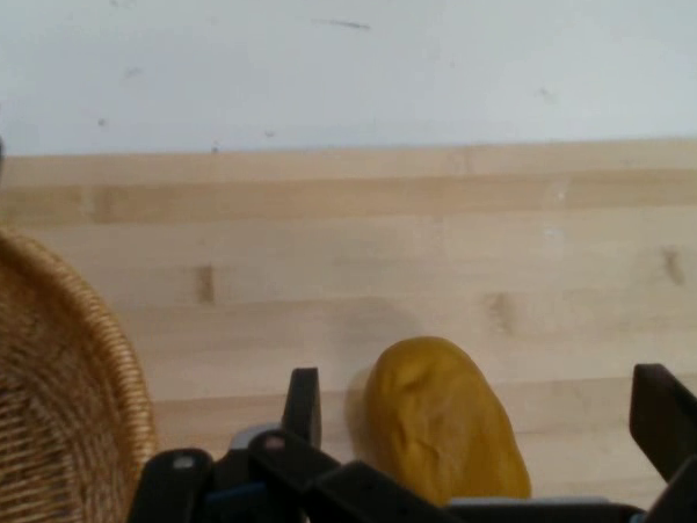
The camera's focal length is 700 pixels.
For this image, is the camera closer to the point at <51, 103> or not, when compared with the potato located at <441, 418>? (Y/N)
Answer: N
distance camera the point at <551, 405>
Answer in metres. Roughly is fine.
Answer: 0.35 m
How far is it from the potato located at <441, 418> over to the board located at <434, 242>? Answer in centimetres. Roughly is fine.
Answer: 12 cm
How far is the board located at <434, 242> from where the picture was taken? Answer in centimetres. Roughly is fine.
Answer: 38 cm
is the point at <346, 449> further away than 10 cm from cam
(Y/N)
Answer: Y
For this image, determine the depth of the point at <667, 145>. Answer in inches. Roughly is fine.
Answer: 17 in
